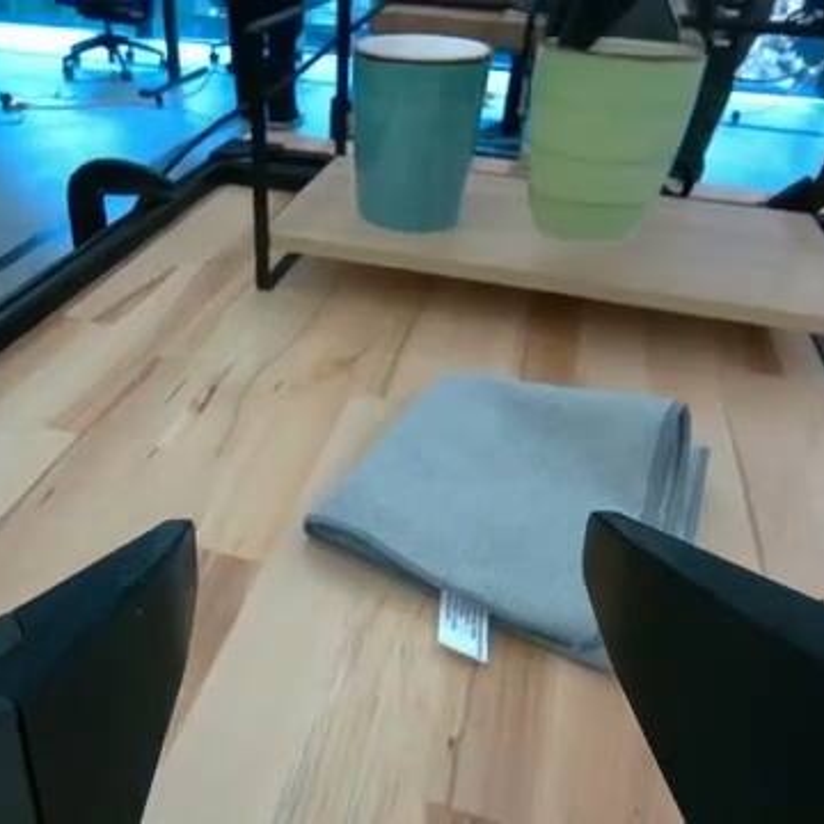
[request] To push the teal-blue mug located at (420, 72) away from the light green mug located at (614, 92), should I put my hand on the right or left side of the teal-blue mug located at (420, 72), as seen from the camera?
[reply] right
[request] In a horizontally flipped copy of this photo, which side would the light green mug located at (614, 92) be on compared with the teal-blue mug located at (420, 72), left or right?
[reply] left
